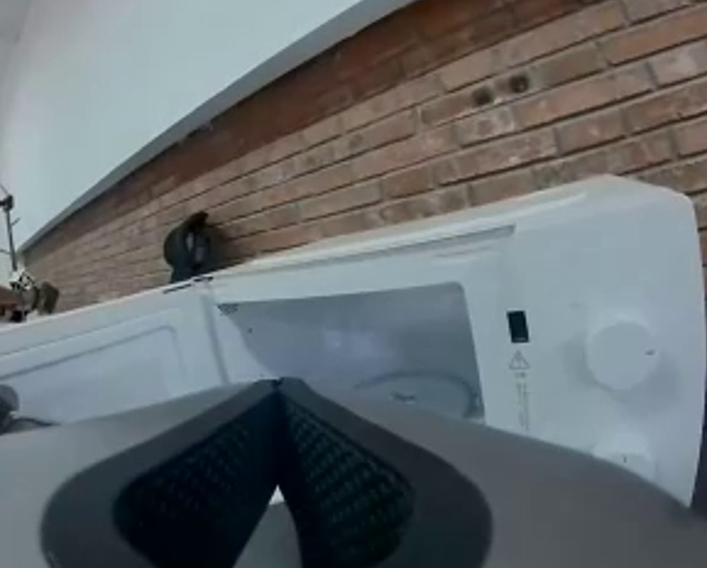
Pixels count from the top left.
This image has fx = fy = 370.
Q1. closer one? pixel (456, 37) / pixel (23, 206)
Tell me briefly.
A1. Of pixel (456, 37) and pixel (23, 206), the one in front from the camera's view is pixel (456, 37).

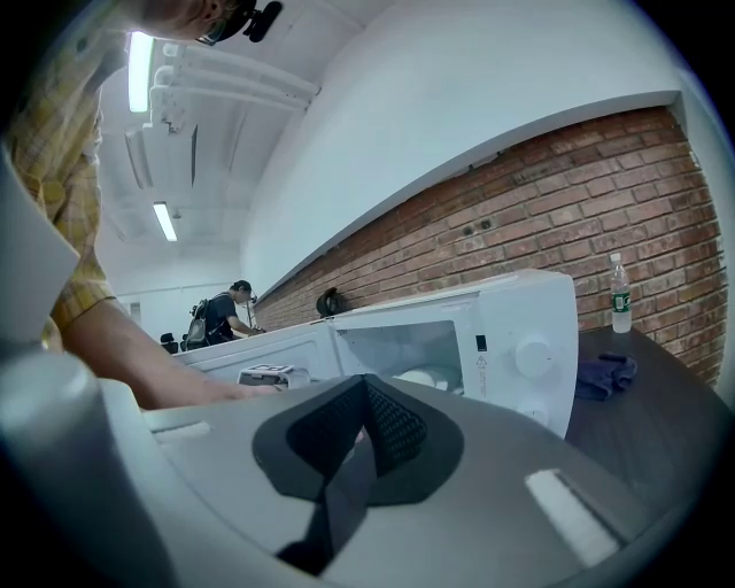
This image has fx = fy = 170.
Q2. closer one? pixel (363, 271) / pixel (472, 201)
Tell me briefly.
A2. Of pixel (363, 271) and pixel (472, 201), the one in front from the camera's view is pixel (472, 201).

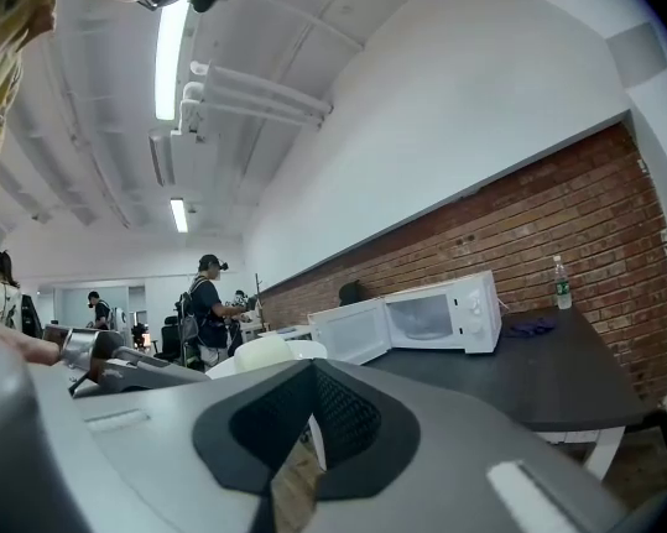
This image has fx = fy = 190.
Q3. closer one? pixel (297, 168) / pixel (394, 155)
Tell me briefly.
A3. Of pixel (297, 168) and pixel (394, 155), the one in front from the camera's view is pixel (394, 155).

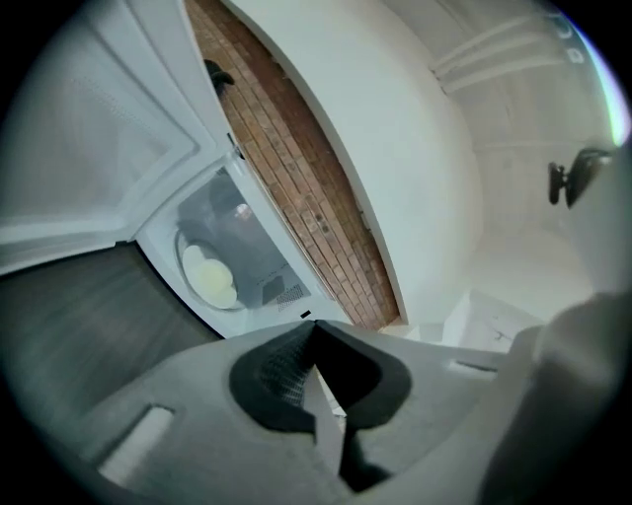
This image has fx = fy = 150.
Q4. closer one? pixel (324, 266) / pixel (357, 160)
Tell me briefly.
A4. Of pixel (324, 266) and pixel (357, 160), the one in front from the camera's view is pixel (357, 160).

